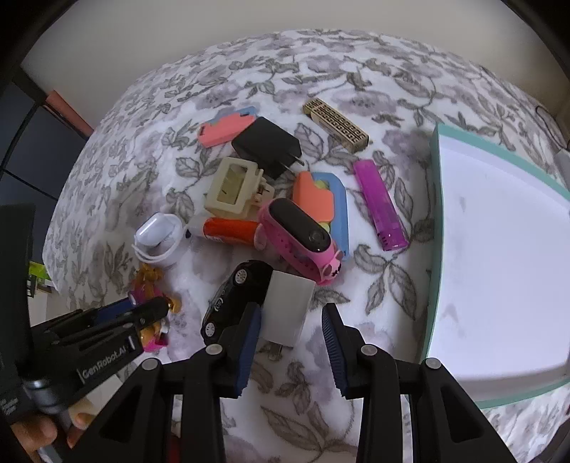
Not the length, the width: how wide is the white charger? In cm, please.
2.7 cm
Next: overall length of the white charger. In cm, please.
4.4 cm
